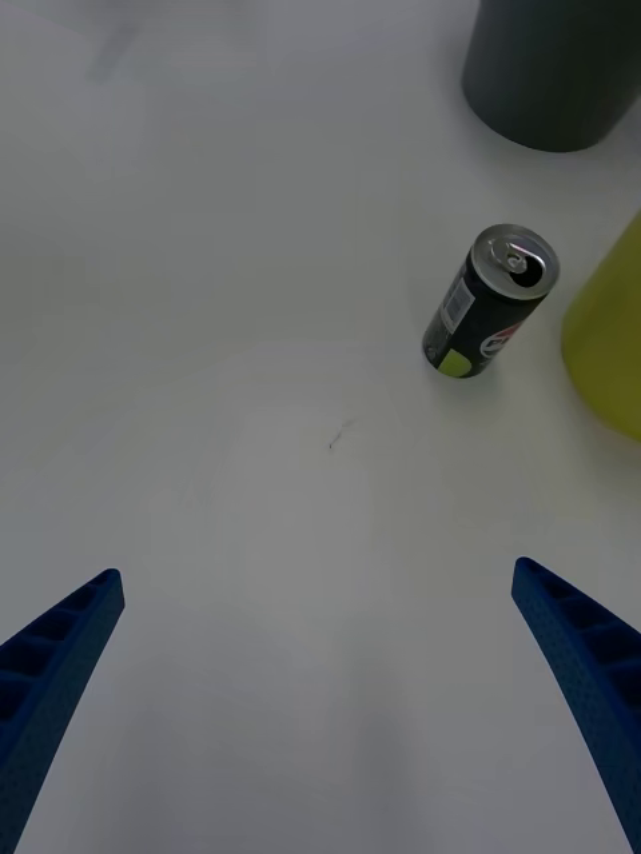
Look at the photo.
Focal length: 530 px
Q1. Whats the length of the small silver can
Give it in cm. A rough figure will do.
A1. My estimate is 11 cm.

Q2. Tell me which of the gray bin at <556, 68> and the green bin at <609, 335> sits nearer to the lens.
A2. The green bin is in front.

Q3. The gray bin at <556, 68> and the green bin at <609, 335>: distance, in cm? A rough figure will do.
A3. Roughly 24 cm in a straight line.

Q4. Depth to the small silver can, please. Give it in cm. A rough figure will do.
A4. Its depth is about 30 cm.

Q5. narrower than 10 cm, the small silver can? Answer yes or no.
A5. yes

